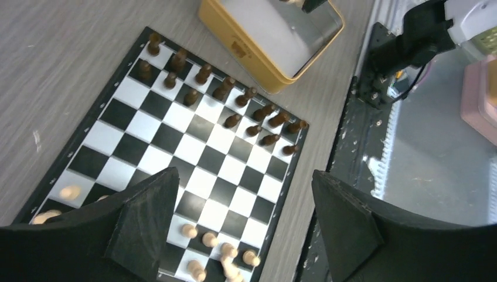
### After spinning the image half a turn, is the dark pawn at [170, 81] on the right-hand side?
yes

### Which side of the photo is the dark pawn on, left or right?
left

